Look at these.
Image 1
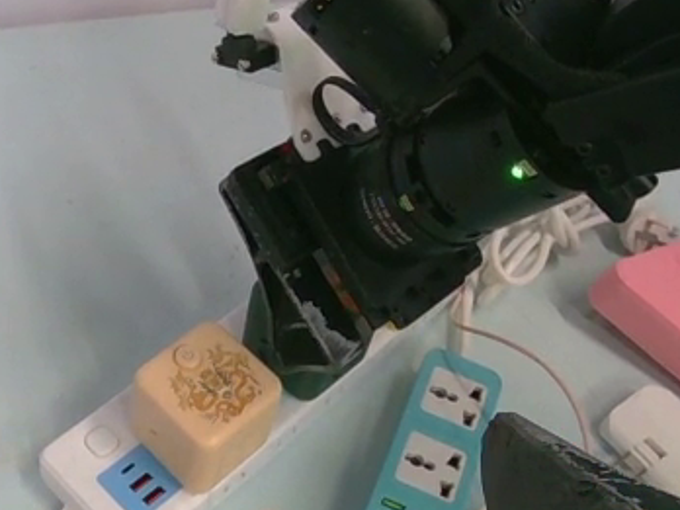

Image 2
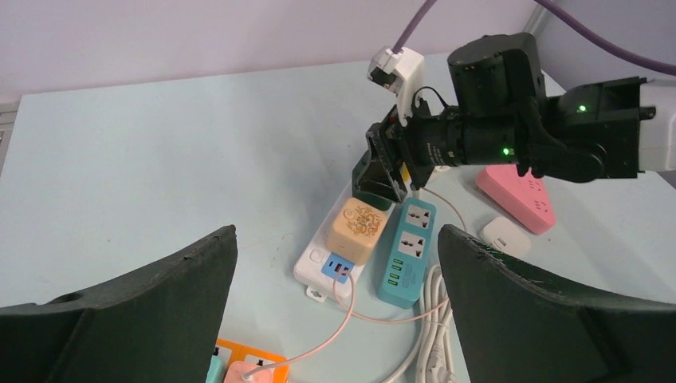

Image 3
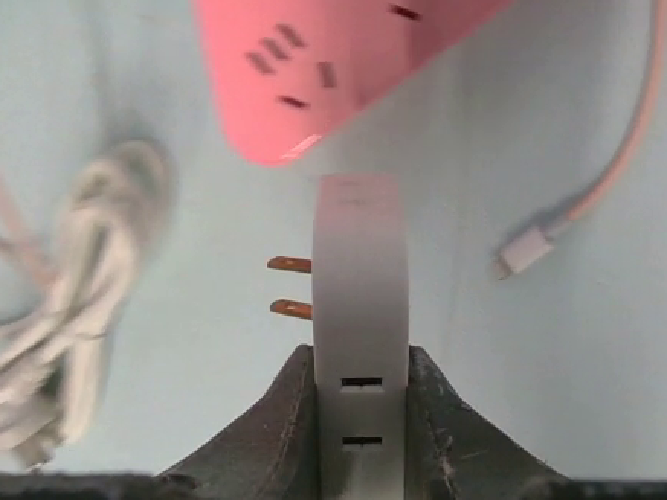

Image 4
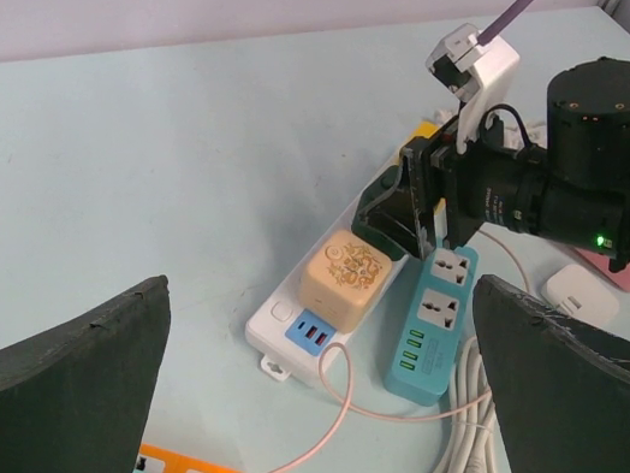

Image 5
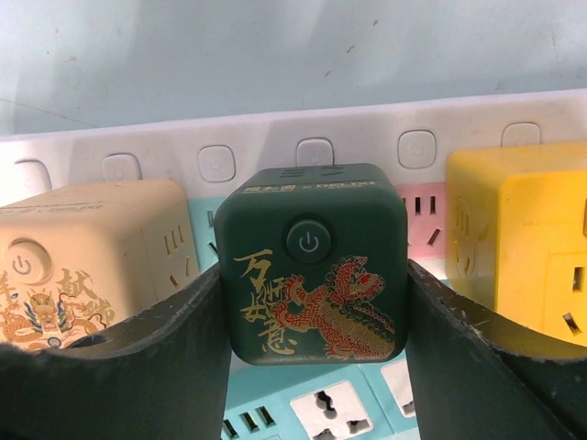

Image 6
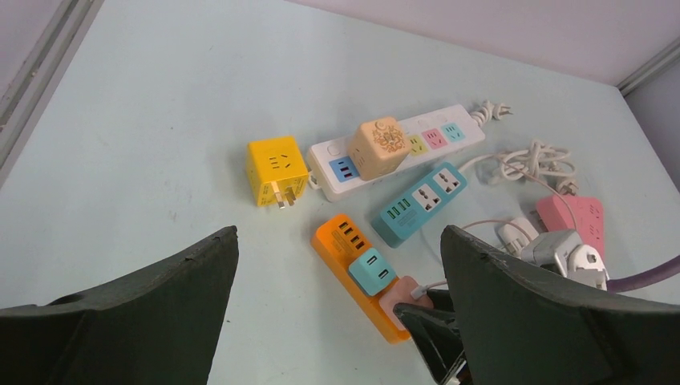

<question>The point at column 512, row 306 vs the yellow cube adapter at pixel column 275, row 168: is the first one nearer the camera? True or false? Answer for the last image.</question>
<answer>True.</answer>
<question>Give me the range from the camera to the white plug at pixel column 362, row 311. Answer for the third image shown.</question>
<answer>11.2 centimetres.</answer>
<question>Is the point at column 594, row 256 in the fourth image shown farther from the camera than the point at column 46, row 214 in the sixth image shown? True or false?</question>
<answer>True.</answer>
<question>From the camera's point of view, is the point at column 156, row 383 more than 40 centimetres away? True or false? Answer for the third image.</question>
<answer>False.</answer>
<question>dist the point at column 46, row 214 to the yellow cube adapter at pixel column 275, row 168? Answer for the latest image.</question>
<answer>24.3 centimetres.</answer>
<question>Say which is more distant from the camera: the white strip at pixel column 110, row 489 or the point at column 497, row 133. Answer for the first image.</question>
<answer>The white strip at pixel column 110, row 489.</answer>
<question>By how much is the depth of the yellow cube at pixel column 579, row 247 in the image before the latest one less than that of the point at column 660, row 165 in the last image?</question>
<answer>63.2 centimetres.</answer>
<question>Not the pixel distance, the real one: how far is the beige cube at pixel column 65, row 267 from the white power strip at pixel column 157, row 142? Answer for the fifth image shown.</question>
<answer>6.8 centimetres.</answer>
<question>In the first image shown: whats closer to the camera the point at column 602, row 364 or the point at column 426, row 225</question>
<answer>The point at column 426, row 225.</answer>
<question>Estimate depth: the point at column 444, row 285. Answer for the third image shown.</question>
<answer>22.2 centimetres.</answer>
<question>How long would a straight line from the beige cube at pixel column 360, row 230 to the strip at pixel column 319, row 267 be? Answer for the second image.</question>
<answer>7.6 centimetres.</answer>
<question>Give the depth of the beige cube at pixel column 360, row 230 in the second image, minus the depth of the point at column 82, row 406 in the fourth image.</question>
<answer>30.9 centimetres.</answer>
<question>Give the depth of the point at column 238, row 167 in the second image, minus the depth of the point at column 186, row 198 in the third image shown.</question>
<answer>29.2 centimetres.</answer>
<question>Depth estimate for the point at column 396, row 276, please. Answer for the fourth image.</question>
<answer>50.9 centimetres.</answer>
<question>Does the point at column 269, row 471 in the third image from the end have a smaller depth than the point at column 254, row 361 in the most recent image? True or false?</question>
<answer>False.</answer>
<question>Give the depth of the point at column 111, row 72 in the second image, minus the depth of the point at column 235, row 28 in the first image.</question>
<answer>23.6 centimetres.</answer>
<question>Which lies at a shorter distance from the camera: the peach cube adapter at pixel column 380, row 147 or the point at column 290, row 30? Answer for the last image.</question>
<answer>The peach cube adapter at pixel column 380, row 147.</answer>
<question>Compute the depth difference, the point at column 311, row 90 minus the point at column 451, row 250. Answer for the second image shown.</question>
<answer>55.7 centimetres.</answer>
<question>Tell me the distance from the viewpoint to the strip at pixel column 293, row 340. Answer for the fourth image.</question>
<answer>43.3 centimetres.</answer>
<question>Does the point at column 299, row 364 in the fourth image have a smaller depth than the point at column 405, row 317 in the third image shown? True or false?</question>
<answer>False.</answer>
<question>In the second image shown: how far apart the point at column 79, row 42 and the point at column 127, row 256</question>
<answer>38.4 centimetres.</answer>
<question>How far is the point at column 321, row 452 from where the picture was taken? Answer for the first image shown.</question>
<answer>48.5 centimetres.</answer>
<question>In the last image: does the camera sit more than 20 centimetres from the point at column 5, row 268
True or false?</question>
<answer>True.</answer>
